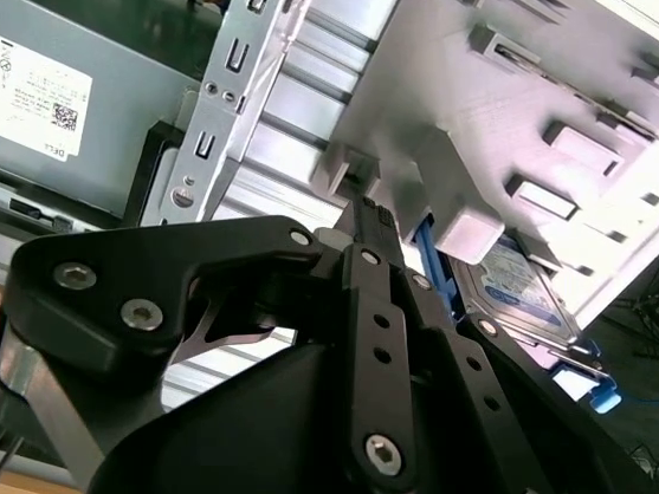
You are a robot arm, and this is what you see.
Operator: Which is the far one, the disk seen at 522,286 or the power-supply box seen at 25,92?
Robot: the disk
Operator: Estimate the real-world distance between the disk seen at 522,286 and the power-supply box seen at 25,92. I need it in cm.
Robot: 29.8cm
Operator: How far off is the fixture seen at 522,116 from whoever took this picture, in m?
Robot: 0.342m
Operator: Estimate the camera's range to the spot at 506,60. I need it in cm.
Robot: 30.2cm
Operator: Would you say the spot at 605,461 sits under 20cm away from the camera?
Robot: yes
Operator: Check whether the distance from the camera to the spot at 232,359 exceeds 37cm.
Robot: yes
